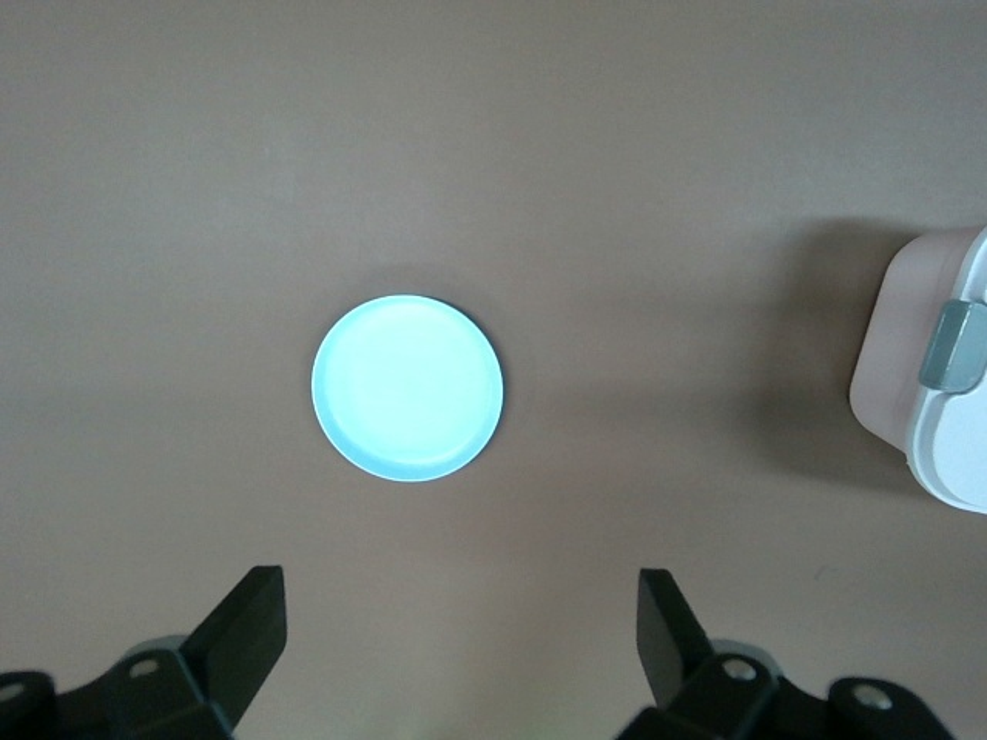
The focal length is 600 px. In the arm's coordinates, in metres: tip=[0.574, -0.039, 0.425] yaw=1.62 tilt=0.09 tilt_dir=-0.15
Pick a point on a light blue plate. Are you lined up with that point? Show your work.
Light blue plate: at (406, 373)
Where the gripper would land: (495, 366)
Error right in the picture ~ -0.088 m
Error up in the picture ~ -0.009 m
Picture right, in the arm's axes = (cos(yaw), sin(yaw)) = (cos(1.62), sin(1.62)) = (-0.049, 0.999)
Picture up, in the arm's axes = (-sin(yaw), cos(yaw)) = (-0.999, -0.049)
Move = error right * picture right + error up * picture up = -0.088 * (-0.049, 0.999) + (-0.009) * (-0.999, -0.049) = (0.013, -0.087) m
Target = tip + move = (0.574, -0.039) + (0.013, -0.087) = (0.587, -0.126) m
Length of the move = sqrt(0.013**2 + (-0.087)**2) = 0.088 m
Lined up (within 0.02 m)? 0.088 >= 0.02, so no
